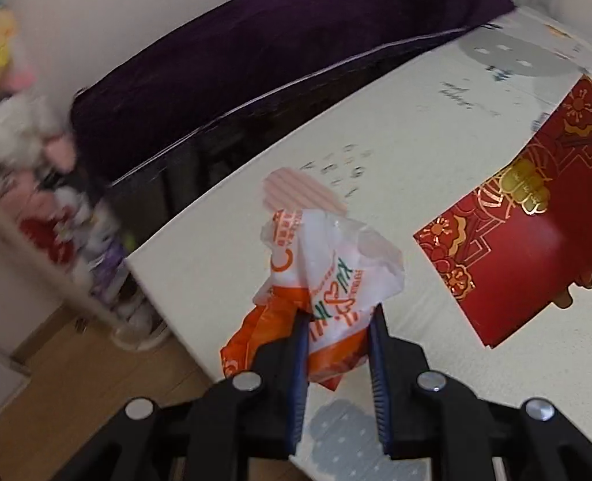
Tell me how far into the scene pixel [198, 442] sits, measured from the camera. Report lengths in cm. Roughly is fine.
The camera is 6 cm from pixel [198, 442].
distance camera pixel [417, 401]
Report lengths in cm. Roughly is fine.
7 cm or so.
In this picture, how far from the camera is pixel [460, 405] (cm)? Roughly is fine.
Somewhere near 6 cm.
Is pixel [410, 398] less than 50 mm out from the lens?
Nope
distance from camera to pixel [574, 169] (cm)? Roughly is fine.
Depth: 15 cm.
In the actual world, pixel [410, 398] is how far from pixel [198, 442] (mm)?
About 47 mm.
